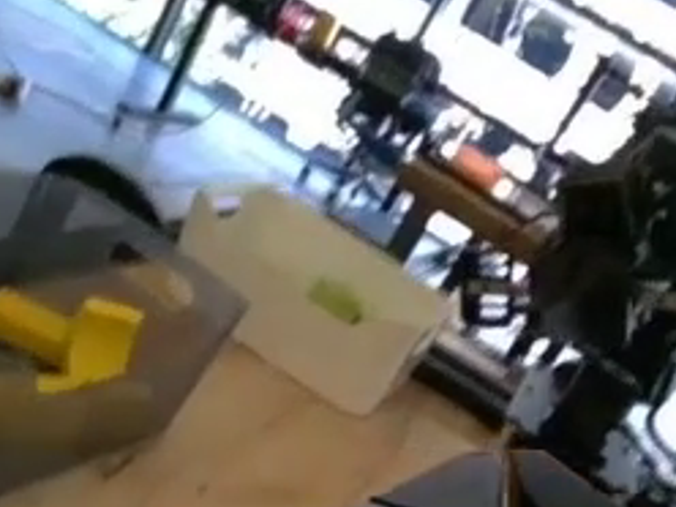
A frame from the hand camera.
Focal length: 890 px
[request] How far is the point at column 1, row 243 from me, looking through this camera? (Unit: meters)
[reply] 0.500 m
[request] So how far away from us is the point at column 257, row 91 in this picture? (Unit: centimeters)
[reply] 479.8 cm
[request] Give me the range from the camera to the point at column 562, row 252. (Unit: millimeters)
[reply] 569 mm
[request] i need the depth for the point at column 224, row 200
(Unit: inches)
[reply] 27.6 in
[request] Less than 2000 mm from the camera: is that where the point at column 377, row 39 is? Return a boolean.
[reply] false
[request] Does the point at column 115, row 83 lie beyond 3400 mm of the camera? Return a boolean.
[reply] true
